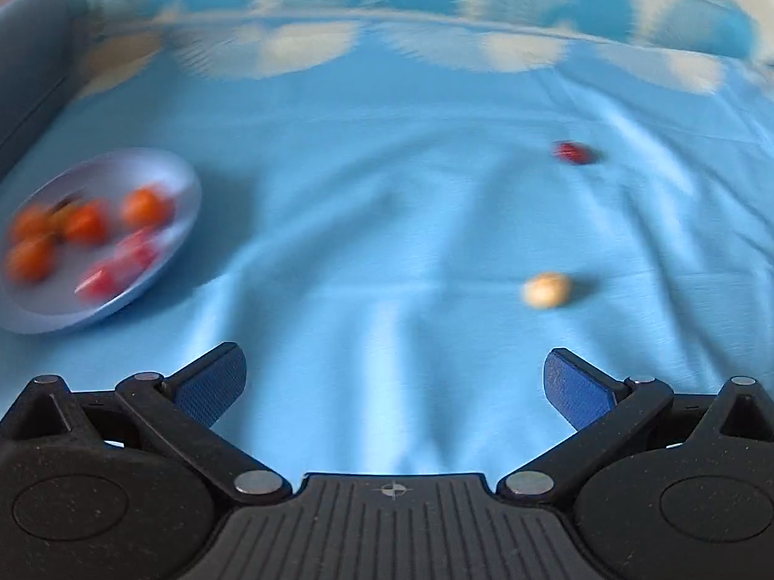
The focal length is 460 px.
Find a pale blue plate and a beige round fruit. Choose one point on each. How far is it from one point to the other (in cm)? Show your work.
Pale blue plate: at (42, 307), depth ≈ 27.1 cm
Beige round fruit: at (547, 291), depth ≈ 28.5 cm
Difference across the image ≈ 36.7 cm
Depth difference = 28.5 - 27.1 = 1.4 cm
Distance = √(difference across the image² + depth difference²) = √(36.7² + 1.4²) = 36.7 cm
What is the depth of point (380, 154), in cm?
41.2
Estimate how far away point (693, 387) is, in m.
0.239
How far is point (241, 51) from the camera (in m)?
0.569
